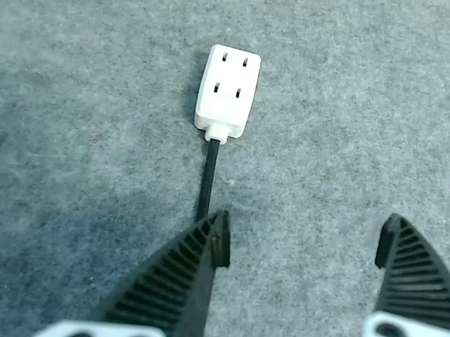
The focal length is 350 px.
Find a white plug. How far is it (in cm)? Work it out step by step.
Position in the image: (228, 87)
Edges: (200, 89), (252, 102)
Apparent size = √((252 - 200)² + (102 - 89)²) = 54 px
True size ≈ 2.9 cm
Depth = focal length × true size / apparent size = 350 × 2.9 / 54 = 18.8 cm
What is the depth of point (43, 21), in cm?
21.1
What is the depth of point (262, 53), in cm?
23.7
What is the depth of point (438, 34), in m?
0.286
